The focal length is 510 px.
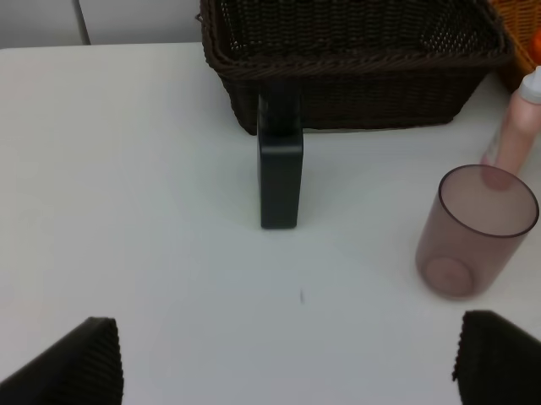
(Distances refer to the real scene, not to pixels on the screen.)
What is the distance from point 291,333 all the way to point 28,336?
199 millimetres

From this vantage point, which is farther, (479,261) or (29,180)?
(29,180)

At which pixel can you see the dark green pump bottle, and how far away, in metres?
(280, 172), 0.401 metres

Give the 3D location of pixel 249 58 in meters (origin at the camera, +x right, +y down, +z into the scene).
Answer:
(-0.031, -0.177, 0.616)

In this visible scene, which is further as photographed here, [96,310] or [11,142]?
[11,142]

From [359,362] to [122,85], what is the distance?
40.2cm

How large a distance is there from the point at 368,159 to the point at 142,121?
24.3 centimetres

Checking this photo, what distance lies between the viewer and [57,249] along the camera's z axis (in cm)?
44.3

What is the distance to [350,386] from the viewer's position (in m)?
0.377

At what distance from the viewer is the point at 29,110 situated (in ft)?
1.815

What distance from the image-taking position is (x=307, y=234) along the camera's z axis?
1.521ft

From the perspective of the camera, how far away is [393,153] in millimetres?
533

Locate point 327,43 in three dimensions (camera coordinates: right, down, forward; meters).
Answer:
(0.063, -0.197, 0.625)

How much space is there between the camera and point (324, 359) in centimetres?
38.8

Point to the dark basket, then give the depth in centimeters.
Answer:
(354,60), 46.9 centimeters

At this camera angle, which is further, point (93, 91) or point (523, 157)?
point (93, 91)

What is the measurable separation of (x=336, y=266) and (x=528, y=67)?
0.966 feet

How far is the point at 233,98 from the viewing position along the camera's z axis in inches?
19.72

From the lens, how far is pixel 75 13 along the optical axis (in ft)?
2.075
